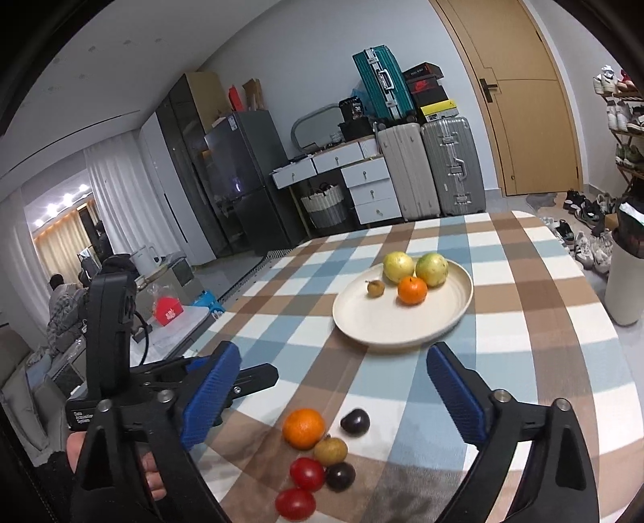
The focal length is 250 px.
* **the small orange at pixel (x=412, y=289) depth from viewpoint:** 0.320 metres
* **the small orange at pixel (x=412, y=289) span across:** 0.041 metres
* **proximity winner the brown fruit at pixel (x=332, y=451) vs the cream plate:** the brown fruit
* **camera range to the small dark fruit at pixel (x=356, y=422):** 0.191 metres
